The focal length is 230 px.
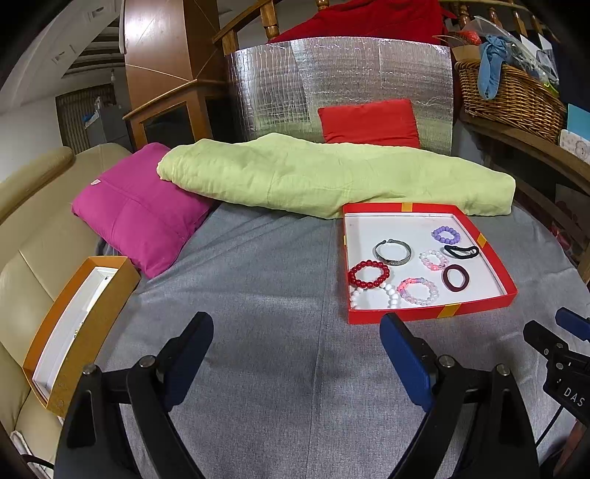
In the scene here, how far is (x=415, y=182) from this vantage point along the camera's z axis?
457 mm

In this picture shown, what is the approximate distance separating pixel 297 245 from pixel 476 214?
0.449 meters

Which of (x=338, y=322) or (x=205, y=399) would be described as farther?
(x=338, y=322)

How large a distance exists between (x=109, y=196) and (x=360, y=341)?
61.3cm

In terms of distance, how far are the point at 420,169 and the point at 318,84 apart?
2.096 feet

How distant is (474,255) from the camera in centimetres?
30.3

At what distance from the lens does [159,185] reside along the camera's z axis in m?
0.460

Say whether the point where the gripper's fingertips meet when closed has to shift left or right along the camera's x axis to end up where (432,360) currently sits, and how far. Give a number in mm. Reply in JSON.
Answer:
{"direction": "right", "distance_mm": 53}

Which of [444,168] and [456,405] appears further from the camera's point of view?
[444,168]

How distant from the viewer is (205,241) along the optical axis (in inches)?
18.52

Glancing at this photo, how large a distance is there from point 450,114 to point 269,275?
1.039m

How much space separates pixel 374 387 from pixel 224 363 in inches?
6.97

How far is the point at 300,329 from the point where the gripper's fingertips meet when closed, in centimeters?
15.8

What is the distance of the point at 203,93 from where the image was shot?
700mm

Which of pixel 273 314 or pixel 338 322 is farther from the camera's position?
pixel 273 314

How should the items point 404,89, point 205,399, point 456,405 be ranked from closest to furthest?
point 456,405
point 205,399
point 404,89

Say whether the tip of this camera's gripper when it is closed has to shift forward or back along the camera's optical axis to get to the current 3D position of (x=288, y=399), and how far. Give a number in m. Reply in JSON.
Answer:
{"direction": "forward", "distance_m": 0.073}

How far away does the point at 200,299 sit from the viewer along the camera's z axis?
33.7 cm

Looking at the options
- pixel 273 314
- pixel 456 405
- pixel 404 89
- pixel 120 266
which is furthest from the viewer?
pixel 404 89

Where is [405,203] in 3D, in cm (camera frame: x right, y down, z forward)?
(23.5, -10.6, 43.1)

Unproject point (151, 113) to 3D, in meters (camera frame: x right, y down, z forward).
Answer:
(-0.640, -0.621, 0.714)

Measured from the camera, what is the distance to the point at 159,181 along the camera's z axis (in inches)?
18.28

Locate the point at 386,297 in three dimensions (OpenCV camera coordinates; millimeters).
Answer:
(126, 61, 290)

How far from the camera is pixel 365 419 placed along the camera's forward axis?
0.565 ft

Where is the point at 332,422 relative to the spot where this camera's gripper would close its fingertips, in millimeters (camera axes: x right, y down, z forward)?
(37, 133, 46)

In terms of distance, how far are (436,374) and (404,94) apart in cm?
107.7

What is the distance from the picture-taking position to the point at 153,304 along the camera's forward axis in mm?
345
